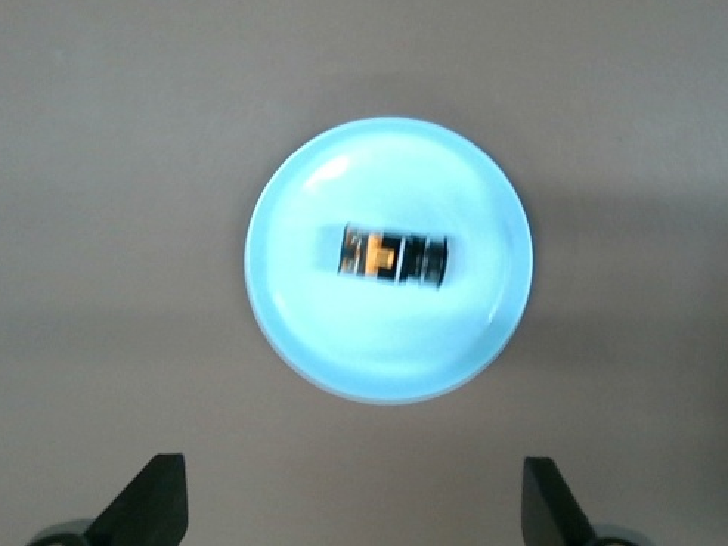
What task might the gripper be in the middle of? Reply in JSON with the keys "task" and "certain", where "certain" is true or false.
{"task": "picking up a small black and orange object from a plate, or having just placed it there", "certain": false}
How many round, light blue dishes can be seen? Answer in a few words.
Just one
what is distance between the spot @ (393, 256) and the plate @ (312, 340)
3.5 inches
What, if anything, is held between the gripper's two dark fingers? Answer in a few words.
Nothing
